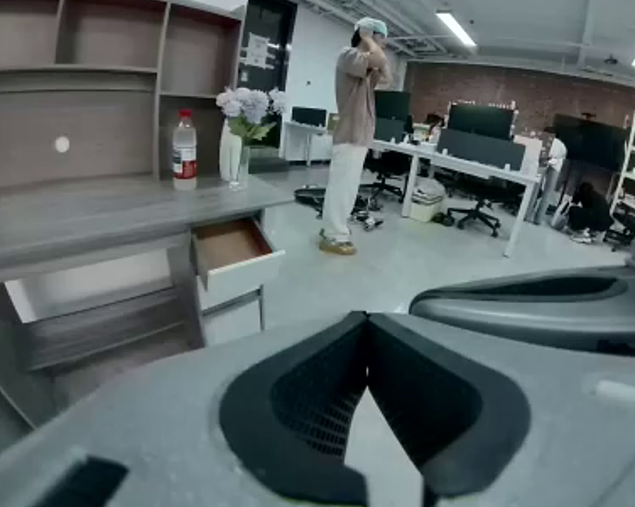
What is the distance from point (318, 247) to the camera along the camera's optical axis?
197.8 cm

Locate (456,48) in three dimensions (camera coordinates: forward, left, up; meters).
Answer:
(3.439, -2.676, 3.994)

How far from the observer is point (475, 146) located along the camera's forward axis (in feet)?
5.991

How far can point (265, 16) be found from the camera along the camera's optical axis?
8.947ft

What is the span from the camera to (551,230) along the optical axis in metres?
2.515

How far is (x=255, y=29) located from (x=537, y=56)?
16.500ft

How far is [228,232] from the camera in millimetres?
761

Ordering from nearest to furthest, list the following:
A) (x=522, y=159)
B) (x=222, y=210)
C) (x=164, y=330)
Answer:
(x=222, y=210), (x=164, y=330), (x=522, y=159)

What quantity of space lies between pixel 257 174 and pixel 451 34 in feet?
13.776

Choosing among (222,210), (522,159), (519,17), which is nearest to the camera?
(222,210)

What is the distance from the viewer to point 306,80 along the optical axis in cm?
360.4

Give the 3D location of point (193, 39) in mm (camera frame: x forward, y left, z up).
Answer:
(663, 474, 696)

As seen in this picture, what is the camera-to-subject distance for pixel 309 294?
4.934 feet

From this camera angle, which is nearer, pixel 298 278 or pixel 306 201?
pixel 298 278

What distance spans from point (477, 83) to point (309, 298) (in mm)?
5115

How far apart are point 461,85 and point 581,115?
2429mm

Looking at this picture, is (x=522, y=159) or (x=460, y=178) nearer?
(x=522, y=159)

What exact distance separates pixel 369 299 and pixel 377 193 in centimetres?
192.6

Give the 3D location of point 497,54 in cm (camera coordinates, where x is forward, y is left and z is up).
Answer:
(310.0, -340.1, 370.8)

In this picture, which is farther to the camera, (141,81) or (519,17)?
(519,17)

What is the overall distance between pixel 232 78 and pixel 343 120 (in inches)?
34.99

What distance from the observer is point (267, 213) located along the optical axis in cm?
249.1

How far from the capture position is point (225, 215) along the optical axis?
0.621 meters
